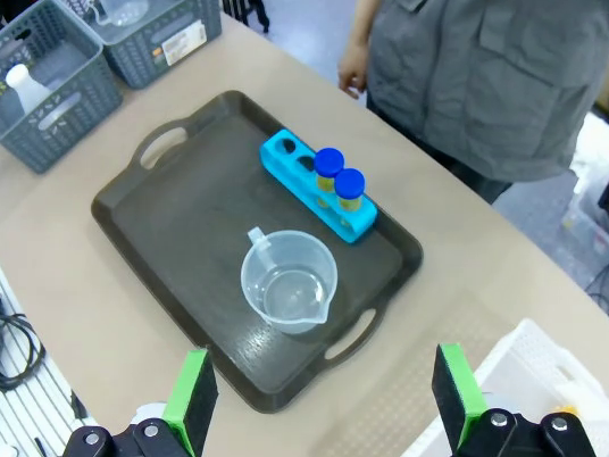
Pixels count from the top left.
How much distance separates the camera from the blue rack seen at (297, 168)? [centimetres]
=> approximately 52 centimetres
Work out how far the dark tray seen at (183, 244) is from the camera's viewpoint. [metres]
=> approximately 0.54 metres
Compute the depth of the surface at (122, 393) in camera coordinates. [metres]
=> approximately 0.47 metres
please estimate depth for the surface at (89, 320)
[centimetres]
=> approximately 51 centimetres
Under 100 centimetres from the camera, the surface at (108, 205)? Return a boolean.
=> true
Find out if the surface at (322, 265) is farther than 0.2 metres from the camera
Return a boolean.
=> true
